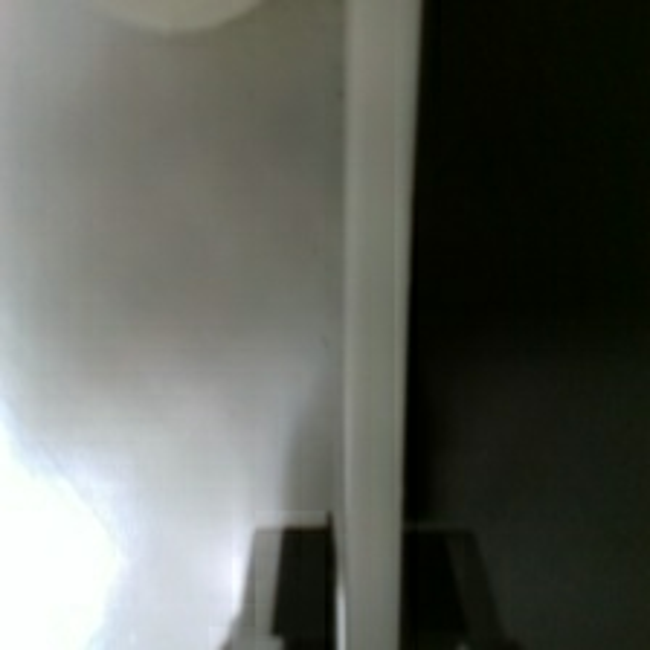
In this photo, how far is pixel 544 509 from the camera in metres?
0.10

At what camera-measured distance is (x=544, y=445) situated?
100 millimetres

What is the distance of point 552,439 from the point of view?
10.0 centimetres

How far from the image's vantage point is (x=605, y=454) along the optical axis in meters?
0.10

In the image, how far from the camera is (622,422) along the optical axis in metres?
0.10

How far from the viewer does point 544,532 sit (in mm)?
104

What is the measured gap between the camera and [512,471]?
0.10m
